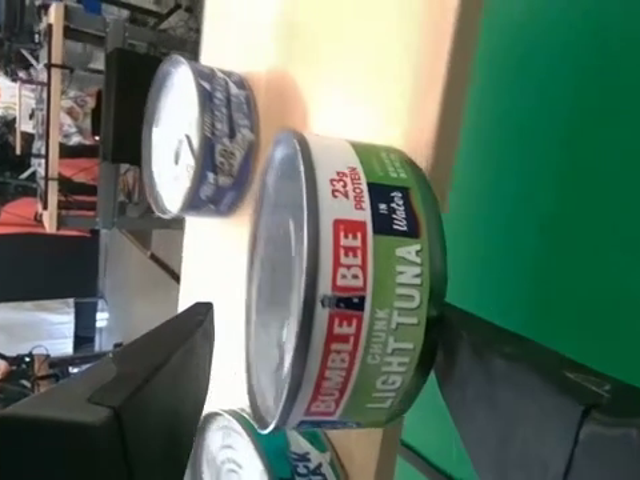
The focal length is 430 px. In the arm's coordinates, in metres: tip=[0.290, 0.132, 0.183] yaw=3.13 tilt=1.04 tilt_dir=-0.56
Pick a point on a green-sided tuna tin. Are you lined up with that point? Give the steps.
Green-sided tuna tin: at (346, 286)
Spot straight below the gripper: (615, 305)
Error right in the picture ≈ 0.018 m, ignoring height (the point only appears left of the landing spot because of the viewpoint)
Error up in the picture ≈ 0.008 m
Picture right, in the arm's axes = (cos(yaw), sin(yaw)) = (cos(3.13), sin(3.13)) = (-1.000, 0.012)
Picture up, in the arm's axes = (-sin(yaw), cos(yaw)) = (-0.012, -1.000)
Move = error right × picture right + error up × picture up = 0.018 × (-1.000, 0.012) + 0.008 × (-0.012, -1.000) = (-0.018, -0.008) m
Goal = tip + move = (0.290, 0.132) + (-0.018, -0.008) = (0.272, 0.124) m
Length of the move = √((-0.018)² + (-0.008)²) = 0.01970 m
Lined up (within 0.02 m)? 0.01970 < 0.02, so yes
